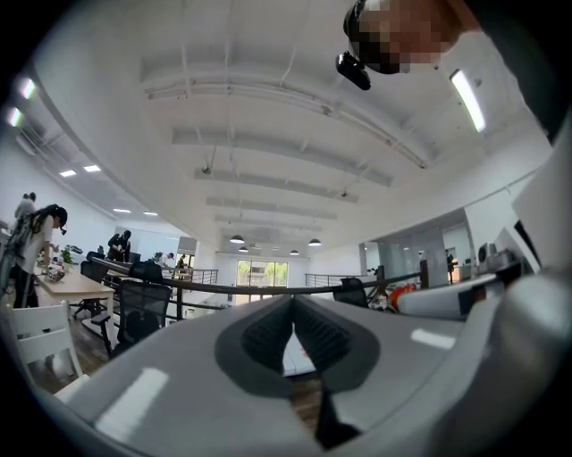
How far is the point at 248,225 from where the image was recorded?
676.5cm

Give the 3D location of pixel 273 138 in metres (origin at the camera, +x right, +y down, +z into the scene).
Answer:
(-0.309, -1.811, 2.402)

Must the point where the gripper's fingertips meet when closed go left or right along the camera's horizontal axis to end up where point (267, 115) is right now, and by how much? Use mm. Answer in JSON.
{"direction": "left", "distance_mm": 365}

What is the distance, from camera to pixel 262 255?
7.245 m

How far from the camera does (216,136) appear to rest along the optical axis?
7.219 ft

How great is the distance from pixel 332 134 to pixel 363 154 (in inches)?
37.58

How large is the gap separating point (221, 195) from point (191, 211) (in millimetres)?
1184

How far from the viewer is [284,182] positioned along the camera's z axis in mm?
4009

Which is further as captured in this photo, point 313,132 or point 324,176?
point 324,176

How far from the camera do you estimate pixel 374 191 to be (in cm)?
402.6

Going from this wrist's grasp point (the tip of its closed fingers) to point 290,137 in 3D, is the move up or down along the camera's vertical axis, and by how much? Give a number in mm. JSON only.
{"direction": "up", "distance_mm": 1866}

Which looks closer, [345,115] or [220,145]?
[345,115]

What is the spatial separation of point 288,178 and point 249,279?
557.2cm

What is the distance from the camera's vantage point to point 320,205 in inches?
206.82

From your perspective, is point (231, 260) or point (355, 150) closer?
point (355, 150)

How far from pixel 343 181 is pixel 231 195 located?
3826 millimetres

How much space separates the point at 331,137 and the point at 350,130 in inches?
15.72

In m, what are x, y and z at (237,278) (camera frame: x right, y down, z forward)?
(-2.701, 2.621, 6.631)

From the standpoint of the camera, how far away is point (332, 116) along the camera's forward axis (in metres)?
1.649

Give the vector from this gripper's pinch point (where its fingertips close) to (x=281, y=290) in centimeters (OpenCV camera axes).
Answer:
(-7.7, 61.1, 125.2)

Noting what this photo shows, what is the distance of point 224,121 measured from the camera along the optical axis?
1951 mm

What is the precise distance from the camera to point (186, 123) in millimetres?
1801

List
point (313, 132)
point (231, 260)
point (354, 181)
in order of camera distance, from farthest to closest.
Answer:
point (231, 260) > point (354, 181) > point (313, 132)

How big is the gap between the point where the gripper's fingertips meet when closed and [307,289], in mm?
1468

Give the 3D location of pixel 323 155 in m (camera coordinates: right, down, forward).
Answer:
(0.810, -1.669, 2.801)

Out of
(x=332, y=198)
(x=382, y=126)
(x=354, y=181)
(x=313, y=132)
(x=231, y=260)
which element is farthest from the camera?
(x=231, y=260)

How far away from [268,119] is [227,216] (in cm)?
480.9
